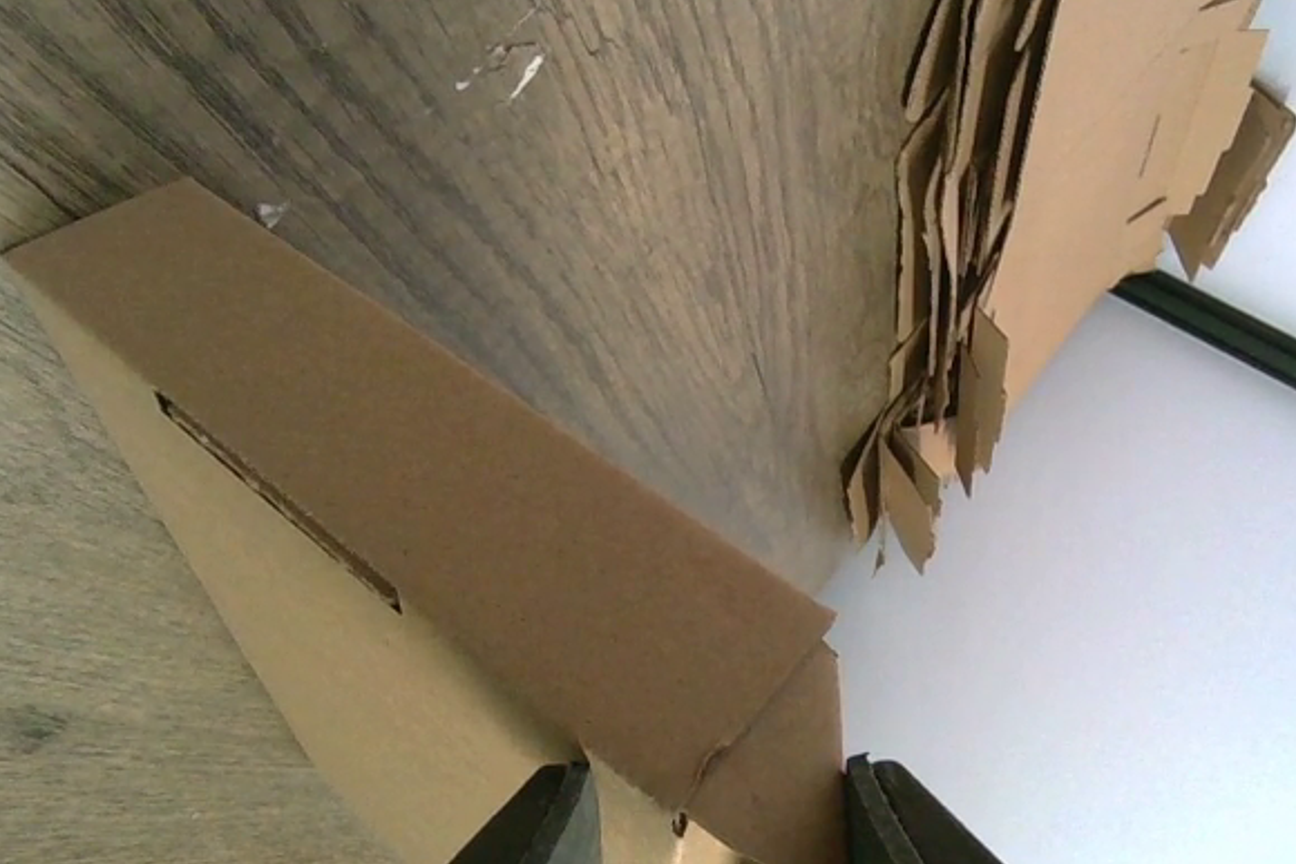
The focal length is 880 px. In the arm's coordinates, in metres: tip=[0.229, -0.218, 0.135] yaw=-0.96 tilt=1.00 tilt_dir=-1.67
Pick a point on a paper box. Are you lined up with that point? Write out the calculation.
Paper box: at (461, 601)
Going straight down, the gripper lands at: (720, 810)
Offset right in the image ≈ -0.002 m
Offset up in the image ≈ 0.008 m
Image right, in the arm's axes = (cos(yaw), sin(yaw)) = (cos(-0.96), sin(-0.96)) = (0.574, -0.819)
Image up, in the arm's axes = (-sin(yaw), cos(yaw)) = (0.819, 0.574)
Move = offset right * image right + offset up * image up = -0.002 * (0.574, -0.819) + 0.008 * (0.819, 0.574) = (0.005, 0.006) m
Goal = tip + move = (0.229, -0.218) + (0.005, 0.006) = (0.234, -0.212) m
Distance to move = sqrt(0.005^2 + 0.006^2) = 0.008 m
Lined up (within 0.02 m)? 0.008 < 0.02, so yes
